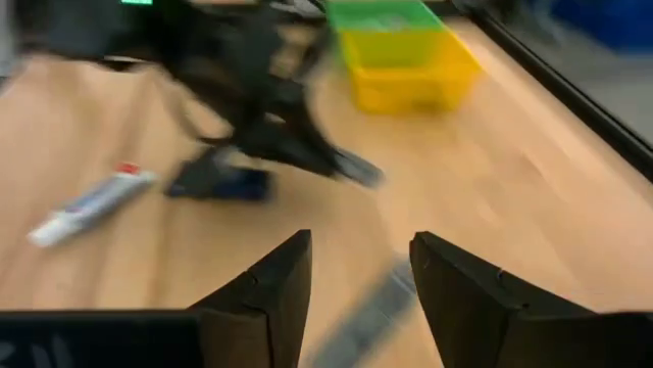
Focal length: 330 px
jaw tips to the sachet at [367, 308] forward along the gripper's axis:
0.108 m.
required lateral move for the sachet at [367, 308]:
Right.
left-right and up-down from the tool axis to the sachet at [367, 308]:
Right: 0.019 m / down: 0.119 m.
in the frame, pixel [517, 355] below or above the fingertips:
Below.
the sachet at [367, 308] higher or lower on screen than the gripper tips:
Lower.
